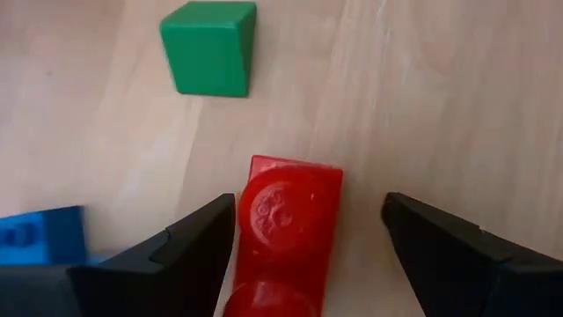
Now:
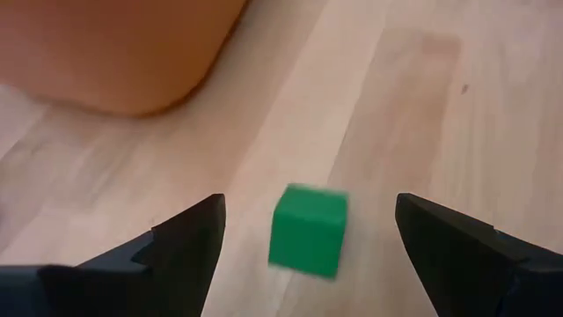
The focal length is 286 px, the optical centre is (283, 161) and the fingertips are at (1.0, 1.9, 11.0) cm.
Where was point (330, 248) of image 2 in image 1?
[230, 54]
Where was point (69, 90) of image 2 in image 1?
out of view
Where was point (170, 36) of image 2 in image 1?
out of view
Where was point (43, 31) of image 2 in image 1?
out of view
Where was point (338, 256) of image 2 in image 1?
[248, 65]
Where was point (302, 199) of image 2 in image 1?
[197, 11]
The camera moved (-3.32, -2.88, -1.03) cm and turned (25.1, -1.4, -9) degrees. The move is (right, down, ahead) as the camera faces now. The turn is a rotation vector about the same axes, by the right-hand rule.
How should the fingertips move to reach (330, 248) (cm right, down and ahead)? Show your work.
In image 1: (230, 54)
Lens distortion: small
Without the rotation = (230, 54) rotated by (-25.1, 1.4, 9) degrees = (247, 178)
Parallax in x = 247 - 330 = -83 px
Pixels from centre = 247 - 283 = -36 px
Depth = (focal length · move right - pixels from centre · move ahead) / parallax = (286 · (-3.32) - (-36) · (-1.03)) / (-83) = (-949.52 - 37.08) / (-83) = -986.6 / (-83) = 11.9 cm
Right of the camera = (x - centre x) · depth / focal length = (330 - 283) · 11.9 / 286 = 2.0 cm
Down from the camera = (y - centre y) · depth / focal length = (248 - 161) · 11.9 / 286 = 3.6 cm
From the fingertips = (right, down, depth) - fingertips = (2.0, 3.6, 11.9) - (1.0, 1.9, 11.0) = (1.0, 1.7, 0.9) cm
Between the fingers? no
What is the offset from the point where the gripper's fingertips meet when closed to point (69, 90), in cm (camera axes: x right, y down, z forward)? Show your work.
In image 1: out of view, so can't triangulate
Estimated depth ≈ 15.0 cm
Right of the camera ≈ -11.4 cm
Down from the camera ≈ -3.8 cm
From the fingertips = (right, down, depth) - fingertips = (-11.4, -3.8, 15.0) - (1.0, 1.9, 11.0) = (-12.4, -5.7, 4.0) cm
Between the fingers? no
